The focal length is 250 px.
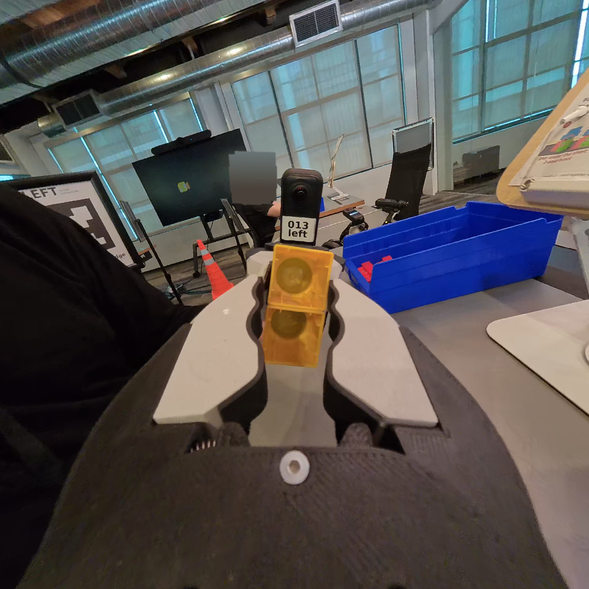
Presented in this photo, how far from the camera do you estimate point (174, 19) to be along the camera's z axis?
2493 millimetres

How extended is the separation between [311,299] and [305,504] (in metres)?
0.092

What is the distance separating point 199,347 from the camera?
3.28 inches

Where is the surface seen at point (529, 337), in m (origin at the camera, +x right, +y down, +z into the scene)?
(0.280, 0.052, 0.295)

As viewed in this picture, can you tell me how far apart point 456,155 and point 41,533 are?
6047mm

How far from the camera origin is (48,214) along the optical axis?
0.967 feet

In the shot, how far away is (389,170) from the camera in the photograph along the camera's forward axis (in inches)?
190.98

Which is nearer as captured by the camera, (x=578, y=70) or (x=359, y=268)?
(x=359, y=268)

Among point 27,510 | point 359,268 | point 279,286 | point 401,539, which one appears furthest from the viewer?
point 359,268

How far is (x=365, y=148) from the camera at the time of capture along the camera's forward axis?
4.790m

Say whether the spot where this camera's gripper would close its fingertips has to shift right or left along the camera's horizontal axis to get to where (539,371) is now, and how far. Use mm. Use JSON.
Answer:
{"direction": "right", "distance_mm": 253}

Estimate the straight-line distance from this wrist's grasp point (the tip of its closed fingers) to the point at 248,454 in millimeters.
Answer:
102

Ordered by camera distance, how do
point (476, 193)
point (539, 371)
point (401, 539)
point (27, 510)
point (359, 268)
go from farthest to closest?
point (476, 193)
point (359, 268)
point (539, 371)
point (27, 510)
point (401, 539)

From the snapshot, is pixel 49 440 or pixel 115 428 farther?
pixel 49 440

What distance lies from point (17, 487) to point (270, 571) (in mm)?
279

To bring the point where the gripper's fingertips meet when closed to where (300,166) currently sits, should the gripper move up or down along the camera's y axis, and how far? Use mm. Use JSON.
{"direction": "up", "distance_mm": 2474}

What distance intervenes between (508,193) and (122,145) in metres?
5.926

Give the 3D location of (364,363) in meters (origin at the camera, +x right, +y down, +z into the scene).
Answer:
(0.022, 0.022, 0.078)

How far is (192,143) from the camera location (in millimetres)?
3520

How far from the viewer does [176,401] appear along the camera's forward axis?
0.067m

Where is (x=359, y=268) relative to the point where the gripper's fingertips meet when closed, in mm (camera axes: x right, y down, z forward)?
(148, -52, 419)

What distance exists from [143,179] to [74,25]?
1557 millimetres

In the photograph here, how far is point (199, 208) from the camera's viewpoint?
386.9cm

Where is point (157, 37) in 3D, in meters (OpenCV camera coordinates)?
(-1.483, -2.785, 2.676)

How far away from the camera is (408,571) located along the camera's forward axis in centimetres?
3.8

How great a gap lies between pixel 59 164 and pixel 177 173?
273.0cm

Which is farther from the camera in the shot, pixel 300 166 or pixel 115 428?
pixel 300 166
